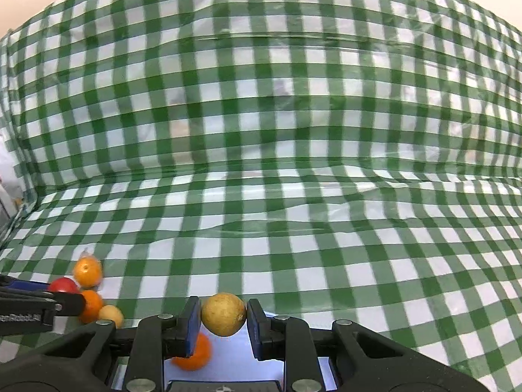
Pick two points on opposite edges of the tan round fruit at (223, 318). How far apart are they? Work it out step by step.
Real size ≈ 2.2 cm
Opposite edges: (223, 292), (223, 337)
Apparent size = 337 - 292 = 45 px
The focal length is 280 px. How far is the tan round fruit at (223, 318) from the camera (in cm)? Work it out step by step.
Distance from the camera = focal length × real size / apparent size = 280 × 2.2 / 45 = 13.7 cm
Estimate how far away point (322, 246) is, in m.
0.338
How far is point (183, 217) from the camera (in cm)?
41.5
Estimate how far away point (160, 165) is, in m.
0.491
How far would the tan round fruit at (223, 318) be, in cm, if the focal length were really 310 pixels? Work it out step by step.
Distance from the camera = focal length × real size / apparent size = 310 × 2.2 / 45 = 15.2 cm
